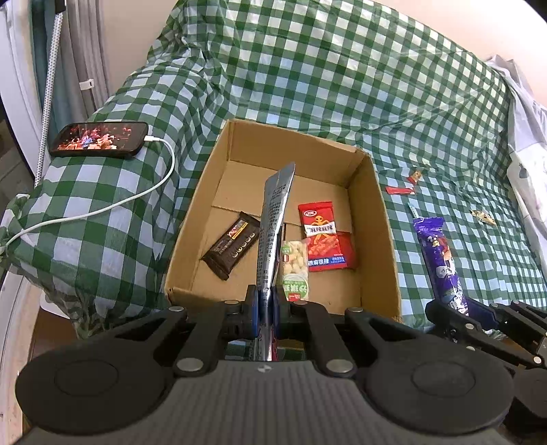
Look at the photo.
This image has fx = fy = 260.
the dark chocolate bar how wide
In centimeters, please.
Approx. 4.6 centimeters
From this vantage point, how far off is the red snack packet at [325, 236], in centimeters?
Approx. 41.7 centimeters
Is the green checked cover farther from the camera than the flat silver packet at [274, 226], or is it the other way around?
The green checked cover
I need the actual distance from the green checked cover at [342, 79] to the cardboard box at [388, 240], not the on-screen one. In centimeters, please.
Approx. 51.7 centimeters
